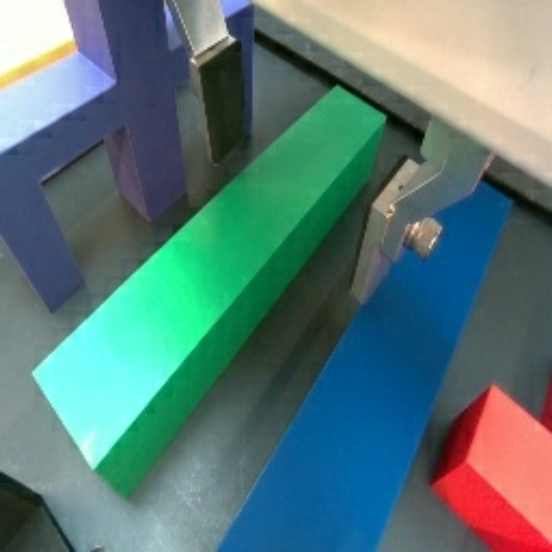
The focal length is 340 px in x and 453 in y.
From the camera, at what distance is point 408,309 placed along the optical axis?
5.48 inches

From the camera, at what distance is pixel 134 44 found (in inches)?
5.70

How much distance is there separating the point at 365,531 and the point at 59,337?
0.149 metres

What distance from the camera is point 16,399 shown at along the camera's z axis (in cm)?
14.7

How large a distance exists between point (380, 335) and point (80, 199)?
0.183m

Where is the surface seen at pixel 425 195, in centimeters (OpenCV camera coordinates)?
(4.5, -1.7, 9.6)

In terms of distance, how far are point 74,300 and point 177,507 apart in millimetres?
96

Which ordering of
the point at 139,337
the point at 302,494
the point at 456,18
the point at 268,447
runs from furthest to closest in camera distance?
the point at 268,447, the point at 139,337, the point at 302,494, the point at 456,18

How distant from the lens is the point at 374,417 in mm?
117

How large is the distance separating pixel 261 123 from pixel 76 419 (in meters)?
0.194

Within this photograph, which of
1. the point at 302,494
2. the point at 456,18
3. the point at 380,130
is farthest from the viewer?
the point at 380,130

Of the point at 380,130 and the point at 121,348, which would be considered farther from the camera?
the point at 380,130

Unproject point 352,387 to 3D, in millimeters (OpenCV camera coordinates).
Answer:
(30, 30, 122)

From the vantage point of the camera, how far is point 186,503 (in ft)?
0.438

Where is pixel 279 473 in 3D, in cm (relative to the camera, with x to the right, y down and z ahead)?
(0.3, 4.7, 10.7)

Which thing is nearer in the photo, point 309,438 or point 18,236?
point 309,438

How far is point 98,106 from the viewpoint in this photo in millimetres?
143

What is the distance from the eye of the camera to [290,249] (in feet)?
0.531

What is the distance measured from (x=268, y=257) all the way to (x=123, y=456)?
0.079 m

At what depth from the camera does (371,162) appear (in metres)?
0.216

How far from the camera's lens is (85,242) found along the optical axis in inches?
7.47

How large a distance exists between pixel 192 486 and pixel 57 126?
0.400 feet

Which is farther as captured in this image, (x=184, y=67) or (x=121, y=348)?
(x=184, y=67)
